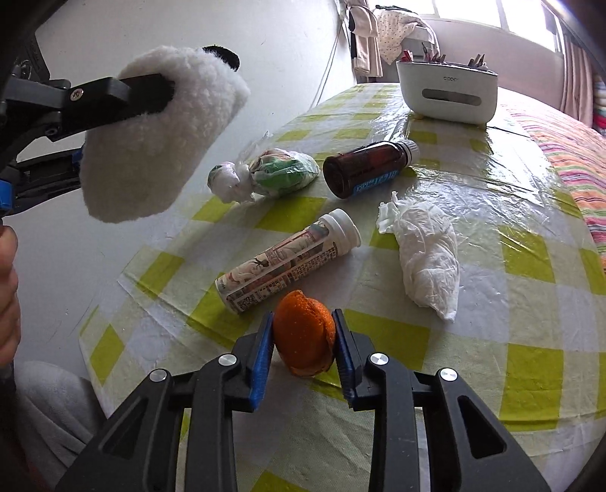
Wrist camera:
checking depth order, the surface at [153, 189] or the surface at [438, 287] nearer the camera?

Comparing the surface at [153, 189] and the surface at [438, 287], the smaller distance from the camera belongs to the surface at [153, 189].

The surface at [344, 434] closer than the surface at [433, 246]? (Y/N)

Y.

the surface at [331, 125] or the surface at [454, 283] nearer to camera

The surface at [331, 125] and the surface at [454, 283] differ in depth, and the closer of them is the surface at [454, 283].

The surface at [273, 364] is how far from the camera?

The surface at [273, 364] lies at roughly 132 millimetres from the camera.

